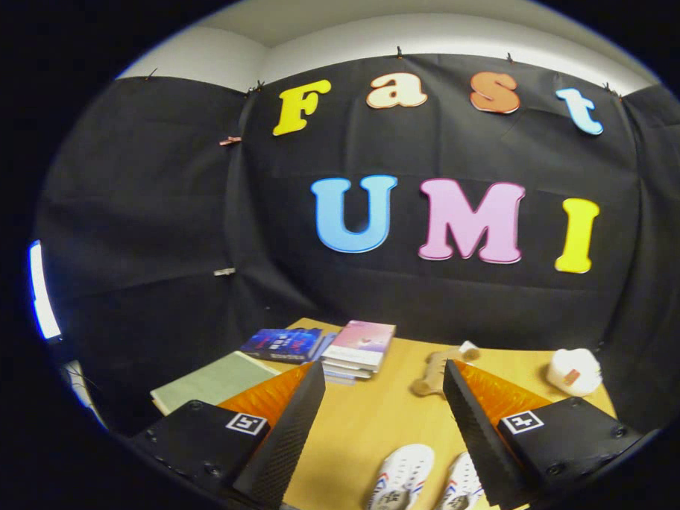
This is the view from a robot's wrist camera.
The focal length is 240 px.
which one is more distant the surface at (531, 230) or the green folder
If it isn't there, say 'n/a'. the surface at (531, 230)
whether the wooden table located at (368, 426) is farther from the viewer than the surface at (232, 261)
(Y/N)
If it isn't there, say 'n/a'. N
Relative to the camera, is the surface at (262, 318) nearer than the surface at (488, 118)? (Y/N) N
Which one is farther, camera-wise: the surface at (258, 163) or the surface at (435, 225)? the surface at (258, 163)
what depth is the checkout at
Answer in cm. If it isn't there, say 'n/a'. n/a
What depth would a depth sensor at the camera report for the dark blue book? Answer in cm. If it isn't there, say 'n/a'. 75.9 centimeters
